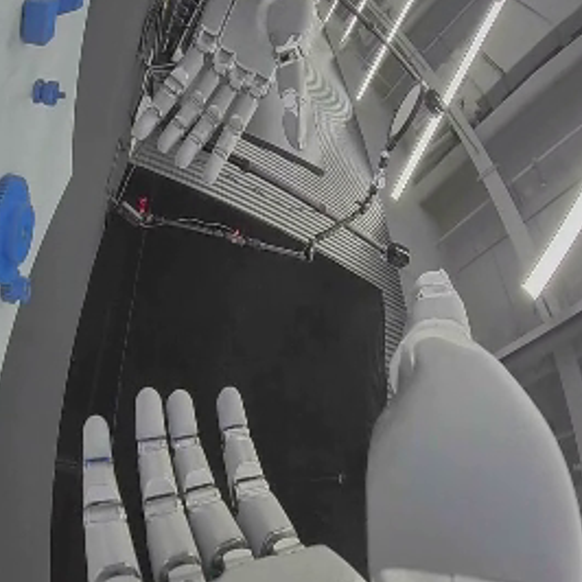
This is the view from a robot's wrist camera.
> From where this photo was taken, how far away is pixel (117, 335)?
0.8 metres
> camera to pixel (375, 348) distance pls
1.5 metres
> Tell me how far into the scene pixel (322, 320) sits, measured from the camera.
1.3 metres
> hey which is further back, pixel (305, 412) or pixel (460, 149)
Pixel (460, 149)
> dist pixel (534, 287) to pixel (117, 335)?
1.9 metres
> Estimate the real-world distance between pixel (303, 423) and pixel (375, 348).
0.6 metres
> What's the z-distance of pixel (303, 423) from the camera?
1.1 metres
